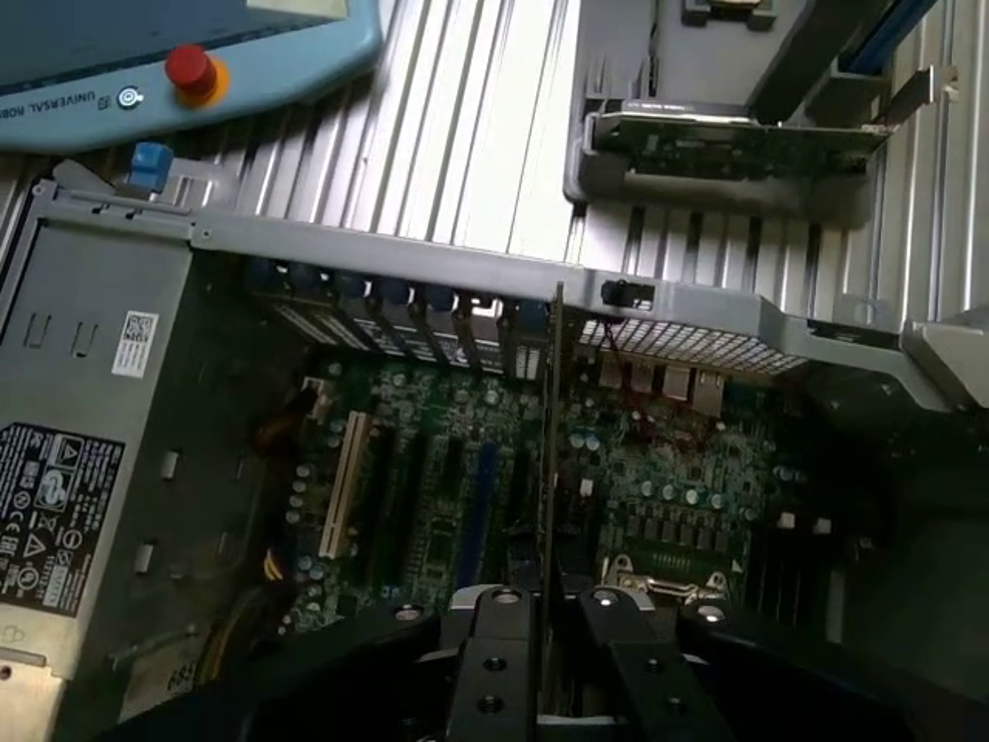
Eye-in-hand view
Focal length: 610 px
Input: Exceeds 3 in in width: the red button? Reply YES or NO.
Output: NO
Input: What's the distance from my viewpoint to the motherboard (inches)? Digits only.
Output: 14.4
Input: What's the straight distance from the card @ x=740, y=141 over to the open case @ x=388, y=248 (inches)? Digits only.
Output: 9.2
